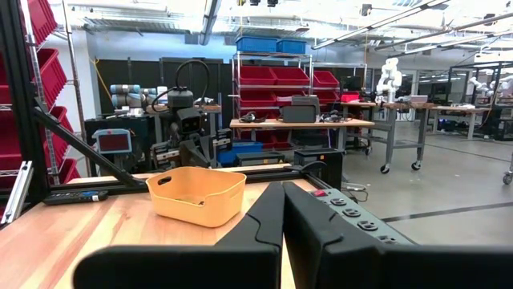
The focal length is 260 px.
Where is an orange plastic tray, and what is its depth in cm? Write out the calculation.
Position in the image: (196, 193)
Endpoints: (149, 189), (241, 202)
Apparent size = √((241 − 149)² + (202 − 189)²) = 93 px
Physical size ≈ 21.1 cm
Distance = focal length × physical size / apparent size = 260 × 21.1 / 93 = 59.0 cm
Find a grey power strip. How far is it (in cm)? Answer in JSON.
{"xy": [353, 213], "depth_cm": 48.7}
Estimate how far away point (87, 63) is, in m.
4.482
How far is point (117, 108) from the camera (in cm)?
258.1
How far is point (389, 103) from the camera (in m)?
3.381
